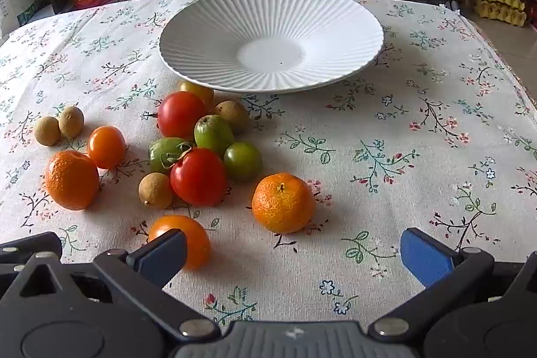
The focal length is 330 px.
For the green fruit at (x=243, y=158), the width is 25 mm.
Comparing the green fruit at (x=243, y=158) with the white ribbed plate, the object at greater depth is the white ribbed plate.
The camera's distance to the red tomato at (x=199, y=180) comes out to 198 mm.
